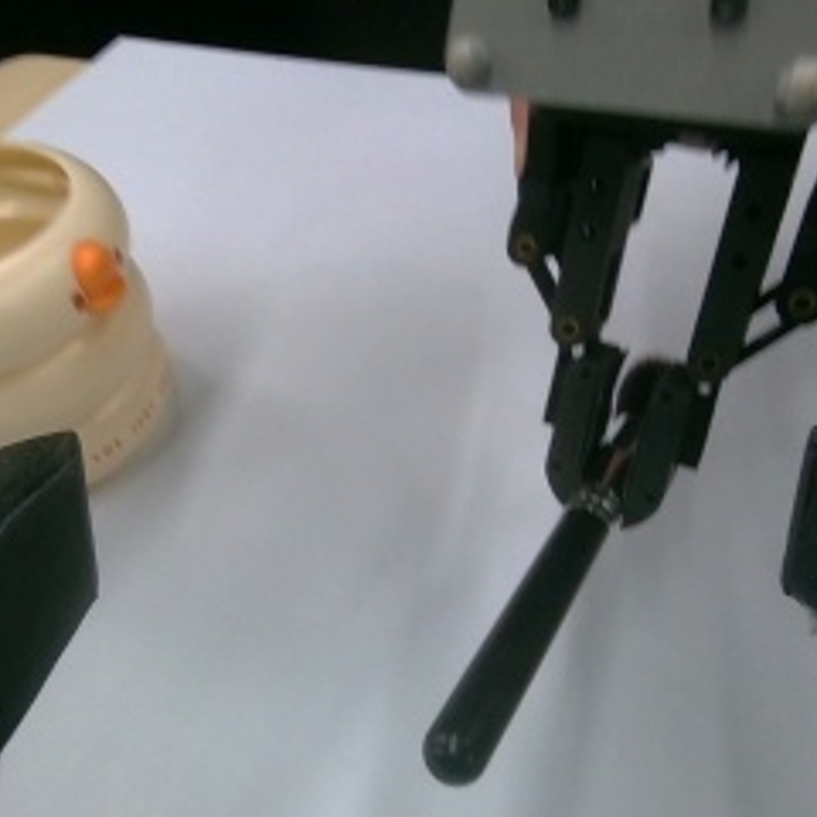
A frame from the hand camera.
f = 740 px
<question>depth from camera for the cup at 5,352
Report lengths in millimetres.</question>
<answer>215 millimetres</answer>
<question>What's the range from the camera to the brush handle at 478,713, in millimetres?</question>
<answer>135 millimetres</answer>
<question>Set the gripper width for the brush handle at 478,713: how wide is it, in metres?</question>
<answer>0.011 metres</answer>
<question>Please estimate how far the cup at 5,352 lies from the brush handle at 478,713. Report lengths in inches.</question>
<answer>6.5 inches</answer>
